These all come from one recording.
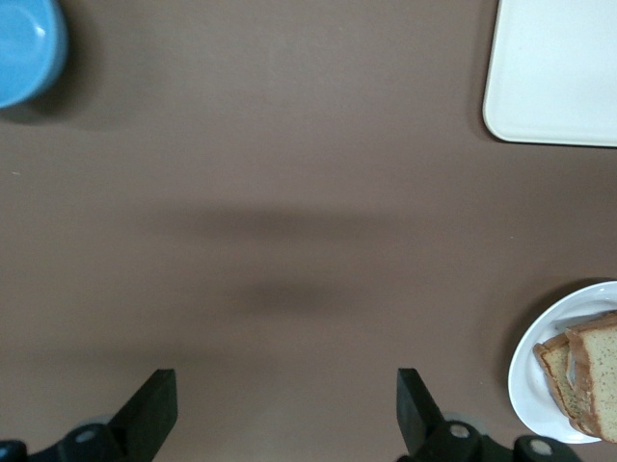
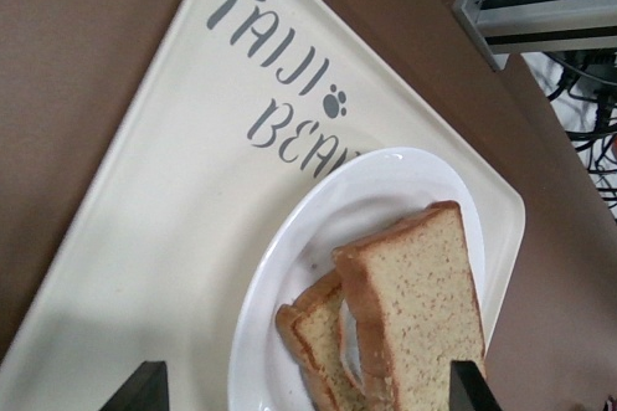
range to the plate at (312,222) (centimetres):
26.5
